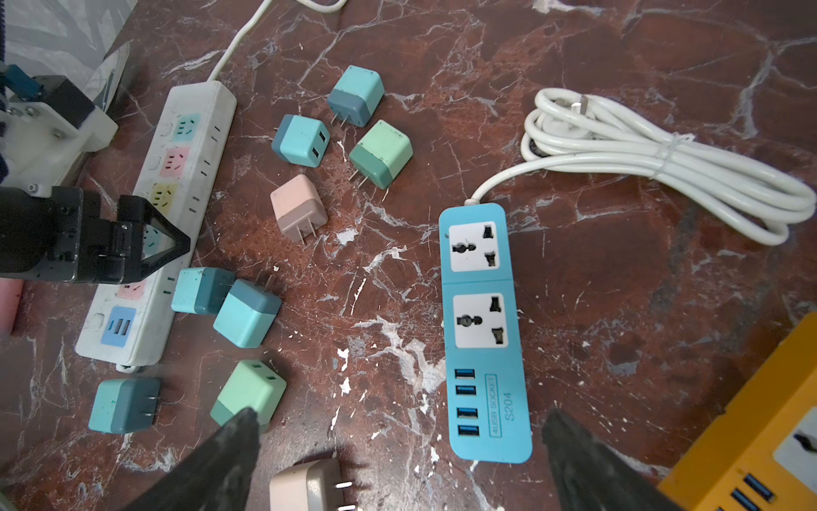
Question: 2 cm wide hole, the blue power strip at <484, 337> pass or not
True or false?
Answer: false

Question: From the camera, how far is the blue power strip at <484, 337> (centimeters)?
Answer: 19.3 cm

Question: What's the z-distance of the red-brown marbled table at <619, 310> from the camera (centimeters)?
Answer: 20.4 cm

Question: distance the red-brown marbled table at <619, 310> and the blue power strip at <484, 337>
In centimeters, please.
Answer: 10.2 cm

